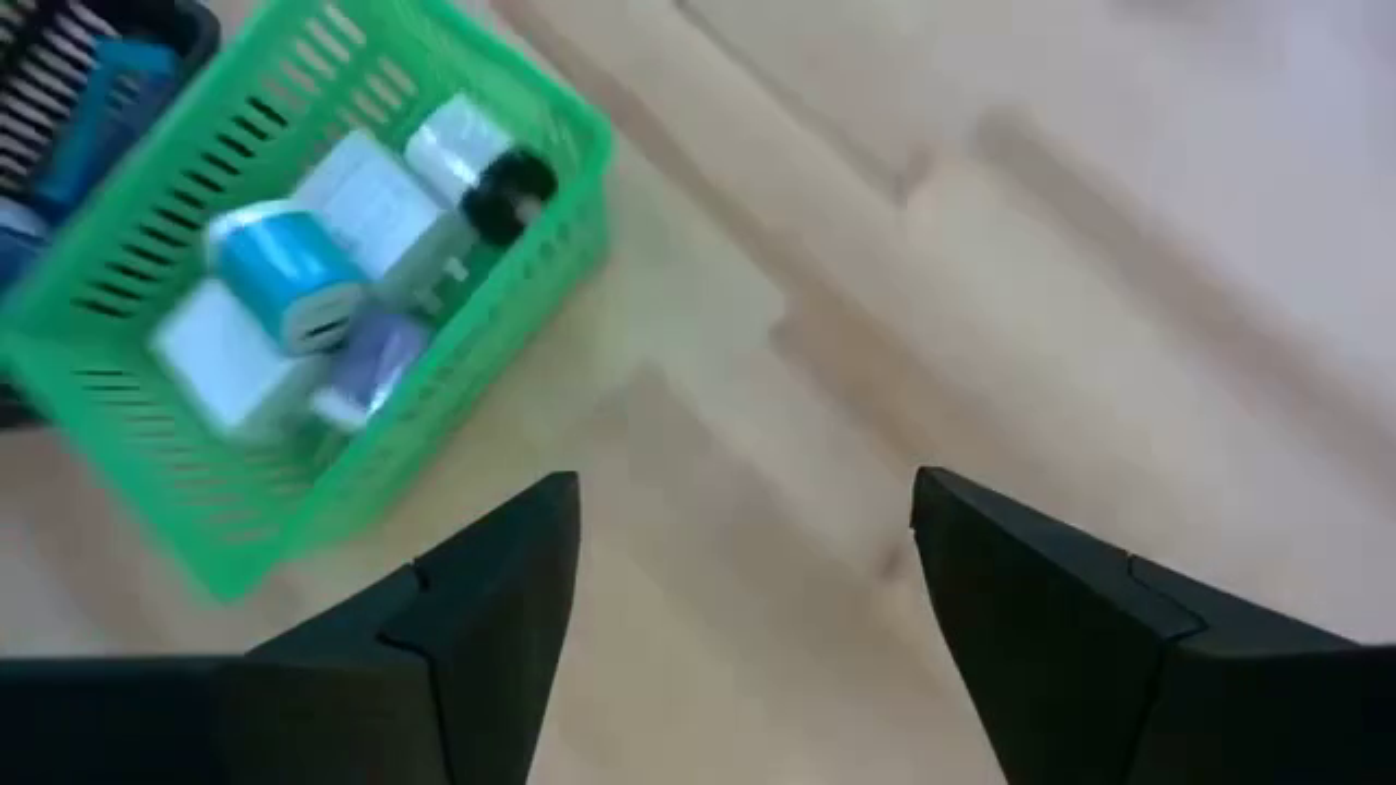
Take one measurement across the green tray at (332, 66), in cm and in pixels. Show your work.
True size: about 15.2 cm
Opposite edges: (118, 491), (509, 48)
Apparent size = sqrt((509 - 118)^2 + (491 - 48)^2) = 591 px
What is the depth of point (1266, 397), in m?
0.189
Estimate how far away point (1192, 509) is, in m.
0.188
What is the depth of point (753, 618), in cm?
20.4
